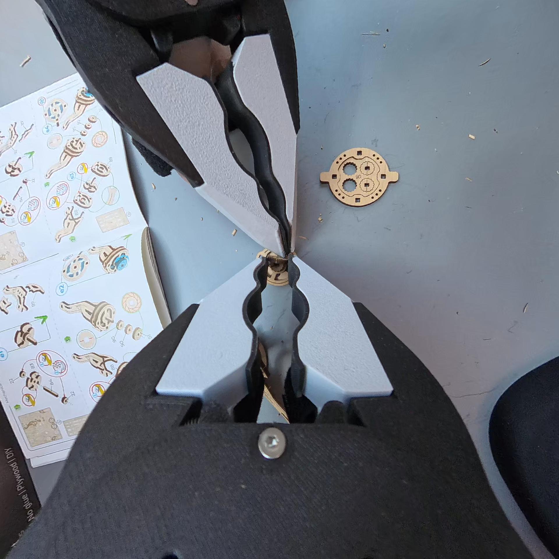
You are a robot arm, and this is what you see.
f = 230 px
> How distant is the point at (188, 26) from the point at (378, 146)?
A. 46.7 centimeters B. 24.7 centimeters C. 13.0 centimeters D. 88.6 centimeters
C.
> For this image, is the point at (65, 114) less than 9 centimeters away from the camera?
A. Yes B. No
B.
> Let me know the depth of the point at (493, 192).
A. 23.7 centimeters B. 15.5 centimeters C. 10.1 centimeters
B.
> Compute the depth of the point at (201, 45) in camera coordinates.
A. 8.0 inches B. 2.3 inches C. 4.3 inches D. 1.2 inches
C.
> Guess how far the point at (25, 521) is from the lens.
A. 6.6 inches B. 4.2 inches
A.
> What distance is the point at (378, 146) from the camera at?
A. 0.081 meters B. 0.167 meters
B.
